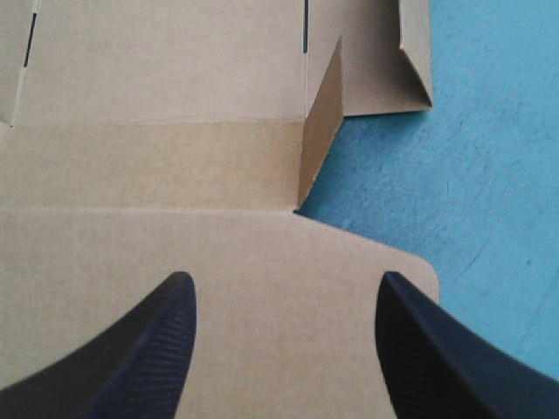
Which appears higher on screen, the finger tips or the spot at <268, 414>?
In the image, the finger tips appear higher than the spot at <268, 414>.
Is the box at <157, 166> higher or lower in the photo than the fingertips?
The box at <157, 166> is higher in the photo.
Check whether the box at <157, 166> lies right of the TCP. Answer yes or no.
No
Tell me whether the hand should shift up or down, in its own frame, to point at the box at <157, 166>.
It's down.
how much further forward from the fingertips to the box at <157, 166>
Around 24.2 cm to go.
